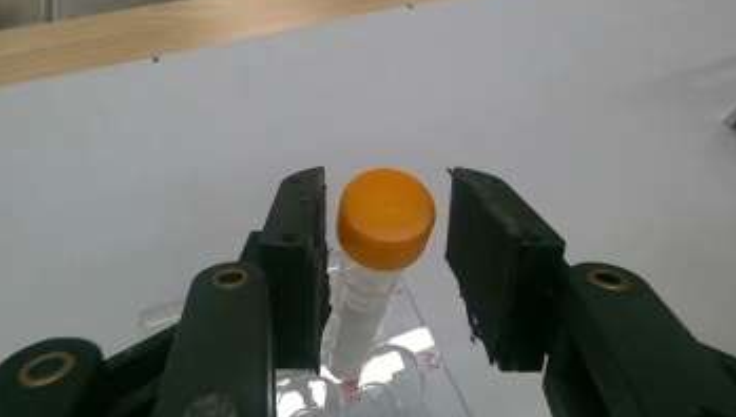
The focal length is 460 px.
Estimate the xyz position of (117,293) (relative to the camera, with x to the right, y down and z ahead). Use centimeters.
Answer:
(-11.4, 3.9, 20.1)

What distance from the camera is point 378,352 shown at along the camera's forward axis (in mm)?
130

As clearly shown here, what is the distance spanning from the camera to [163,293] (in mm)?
204

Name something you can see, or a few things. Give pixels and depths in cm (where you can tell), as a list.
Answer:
- orange-capped tube [386,217]: 8.6 cm
- clear plastic rack [391,369]

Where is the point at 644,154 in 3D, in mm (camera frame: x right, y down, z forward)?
(169, -33, 289)

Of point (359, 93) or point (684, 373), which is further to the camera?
point (359, 93)

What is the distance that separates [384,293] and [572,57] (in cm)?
31.3

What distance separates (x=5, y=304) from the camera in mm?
193

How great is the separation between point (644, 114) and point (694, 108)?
0.131 ft

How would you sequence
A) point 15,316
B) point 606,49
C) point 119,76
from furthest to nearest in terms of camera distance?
point 606,49 → point 119,76 → point 15,316

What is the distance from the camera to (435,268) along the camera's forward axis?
0.227m

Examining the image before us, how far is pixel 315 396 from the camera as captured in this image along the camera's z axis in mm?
121

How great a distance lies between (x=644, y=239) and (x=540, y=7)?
0.222 m

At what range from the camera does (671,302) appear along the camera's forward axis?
0.230 metres

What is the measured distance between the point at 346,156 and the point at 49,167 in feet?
0.538

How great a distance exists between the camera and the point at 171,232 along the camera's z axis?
0.731 ft

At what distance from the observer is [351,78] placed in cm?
30.4

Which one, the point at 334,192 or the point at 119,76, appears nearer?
the point at 334,192
